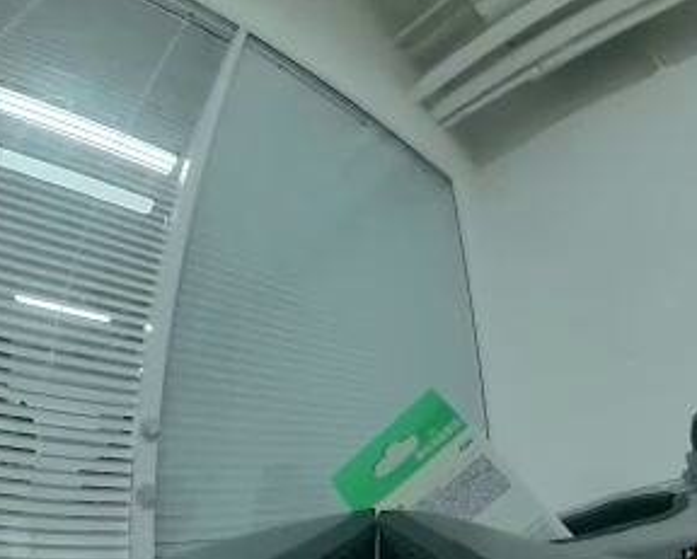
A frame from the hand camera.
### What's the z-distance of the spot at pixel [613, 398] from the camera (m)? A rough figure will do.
The spot at pixel [613, 398] sits about 1.06 m away.

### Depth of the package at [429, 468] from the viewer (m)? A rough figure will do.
Estimated at 0.14 m.

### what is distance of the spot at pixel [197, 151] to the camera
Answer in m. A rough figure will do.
It's about 0.84 m away.

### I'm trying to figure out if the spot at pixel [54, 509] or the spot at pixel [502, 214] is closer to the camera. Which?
It's the spot at pixel [54, 509].

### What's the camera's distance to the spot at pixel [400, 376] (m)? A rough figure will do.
About 1.01 m.

